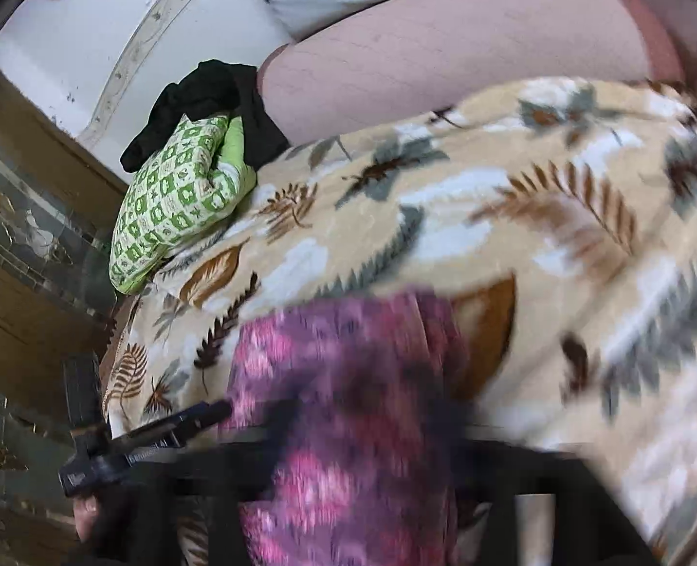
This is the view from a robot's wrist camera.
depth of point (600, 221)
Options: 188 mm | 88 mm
188 mm
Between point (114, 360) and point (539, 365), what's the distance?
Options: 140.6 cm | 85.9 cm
85.9 cm
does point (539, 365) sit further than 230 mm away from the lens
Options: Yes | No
No
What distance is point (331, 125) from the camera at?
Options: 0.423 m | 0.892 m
0.423 m
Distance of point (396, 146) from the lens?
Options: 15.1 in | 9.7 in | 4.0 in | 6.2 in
15.1 in
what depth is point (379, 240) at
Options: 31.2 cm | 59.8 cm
31.2 cm
